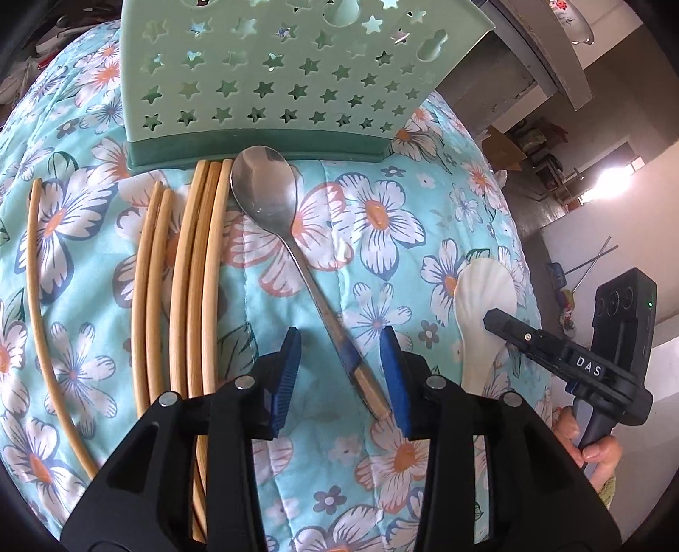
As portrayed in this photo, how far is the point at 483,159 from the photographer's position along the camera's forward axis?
0.985ft

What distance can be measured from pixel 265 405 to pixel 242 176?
4.21 inches

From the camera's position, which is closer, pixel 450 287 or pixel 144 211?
pixel 144 211

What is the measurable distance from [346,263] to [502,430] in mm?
108

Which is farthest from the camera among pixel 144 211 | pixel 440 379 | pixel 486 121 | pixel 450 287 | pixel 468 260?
pixel 486 121

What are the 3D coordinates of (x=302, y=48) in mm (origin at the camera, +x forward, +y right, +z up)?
(86, -18, 101)

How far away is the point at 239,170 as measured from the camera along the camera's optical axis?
0.397 feet

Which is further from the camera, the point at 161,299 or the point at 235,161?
the point at 235,161

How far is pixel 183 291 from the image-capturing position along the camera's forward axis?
0.097m

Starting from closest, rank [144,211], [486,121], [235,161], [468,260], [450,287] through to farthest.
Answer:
1. [144,211]
2. [235,161]
3. [450,287]
4. [468,260]
5. [486,121]

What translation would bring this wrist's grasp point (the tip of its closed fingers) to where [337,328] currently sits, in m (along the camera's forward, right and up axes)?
(-0.005, -0.002, 0.006)

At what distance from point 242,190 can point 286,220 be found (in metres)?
0.028

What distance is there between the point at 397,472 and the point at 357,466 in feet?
0.091

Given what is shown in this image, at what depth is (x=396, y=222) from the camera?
16.2 centimetres

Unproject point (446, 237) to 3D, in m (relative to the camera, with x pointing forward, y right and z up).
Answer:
(0.182, 0.078, 0.024)

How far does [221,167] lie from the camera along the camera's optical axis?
0.403ft

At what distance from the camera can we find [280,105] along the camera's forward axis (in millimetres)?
115

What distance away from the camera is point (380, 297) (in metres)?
0.142

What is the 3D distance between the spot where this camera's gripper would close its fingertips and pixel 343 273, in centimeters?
3.4

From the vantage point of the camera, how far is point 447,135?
261mm

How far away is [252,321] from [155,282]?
48mm

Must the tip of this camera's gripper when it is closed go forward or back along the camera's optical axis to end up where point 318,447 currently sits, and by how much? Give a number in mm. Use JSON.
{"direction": "back", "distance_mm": 29}

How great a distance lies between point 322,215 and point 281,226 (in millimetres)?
25

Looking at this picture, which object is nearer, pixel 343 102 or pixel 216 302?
pixel 216 302

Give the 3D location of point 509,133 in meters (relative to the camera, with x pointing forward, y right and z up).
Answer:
(3.204, 2.779, 2.242)

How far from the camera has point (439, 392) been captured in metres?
0.071

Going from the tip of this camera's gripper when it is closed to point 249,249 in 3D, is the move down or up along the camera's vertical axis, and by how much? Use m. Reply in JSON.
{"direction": "up", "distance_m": 0.045}
